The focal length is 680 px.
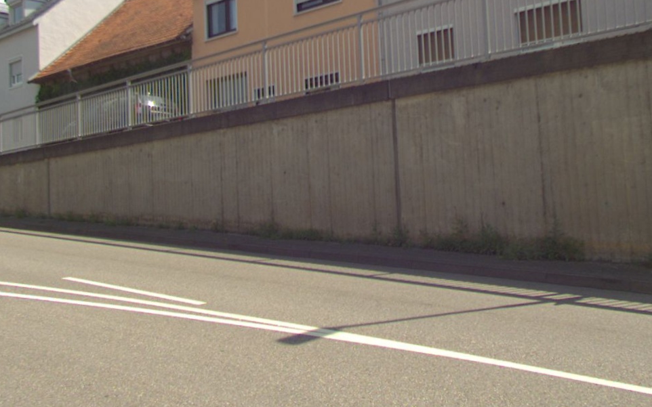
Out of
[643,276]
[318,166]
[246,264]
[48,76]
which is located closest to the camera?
[643,276]

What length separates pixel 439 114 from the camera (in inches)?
420

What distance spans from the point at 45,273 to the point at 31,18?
27771mm

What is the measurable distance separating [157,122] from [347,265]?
9.94 metres

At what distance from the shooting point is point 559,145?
9439mm

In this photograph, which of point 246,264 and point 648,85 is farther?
point 246,264

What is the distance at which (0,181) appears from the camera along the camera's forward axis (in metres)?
21.1

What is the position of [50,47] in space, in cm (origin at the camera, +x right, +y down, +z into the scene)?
(-1381, -758, 3339)

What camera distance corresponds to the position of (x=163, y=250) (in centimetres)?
1300

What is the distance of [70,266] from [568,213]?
25.0ft

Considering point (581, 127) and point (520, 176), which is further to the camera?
point (520, 176)

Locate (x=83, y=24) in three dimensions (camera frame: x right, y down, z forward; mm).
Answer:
(-12732, -9156, 34799)

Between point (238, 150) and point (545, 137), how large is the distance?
653cm

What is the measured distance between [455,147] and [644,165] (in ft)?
9.07

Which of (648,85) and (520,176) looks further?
(520,176)

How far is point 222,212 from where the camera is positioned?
556 inches

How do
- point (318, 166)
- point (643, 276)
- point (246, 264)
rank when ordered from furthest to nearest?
point (318, 166), point (246, 264), point (643, 276)

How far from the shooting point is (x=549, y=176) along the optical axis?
31.4 ft

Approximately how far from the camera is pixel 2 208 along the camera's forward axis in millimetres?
20967

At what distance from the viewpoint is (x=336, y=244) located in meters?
12.1

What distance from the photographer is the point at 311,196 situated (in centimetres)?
1254

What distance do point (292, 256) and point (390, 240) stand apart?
164cm

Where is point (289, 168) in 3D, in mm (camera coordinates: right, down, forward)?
(-693, -644, 12860)
